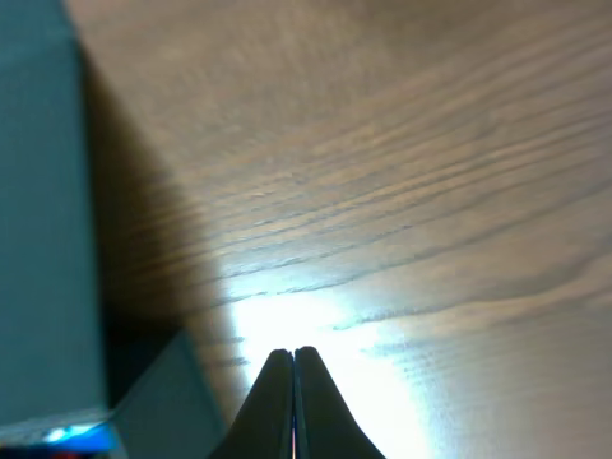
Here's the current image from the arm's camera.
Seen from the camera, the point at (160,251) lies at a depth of 22.7cm.
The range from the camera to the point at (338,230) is 21.4cm.
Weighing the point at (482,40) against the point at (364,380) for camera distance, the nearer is the point at (482,40).
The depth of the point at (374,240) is 21.3cm.
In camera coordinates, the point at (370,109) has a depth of 19.8cm.
